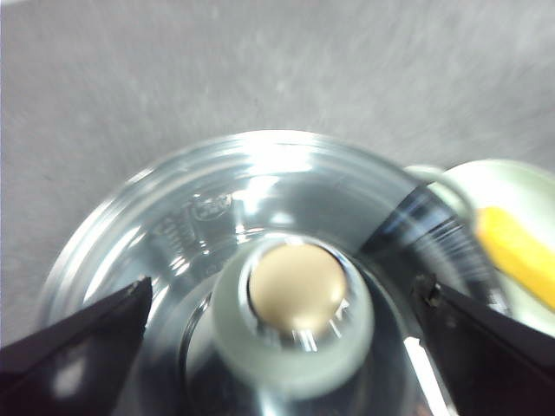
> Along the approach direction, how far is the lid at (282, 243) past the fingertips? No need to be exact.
Close to 3 cm.
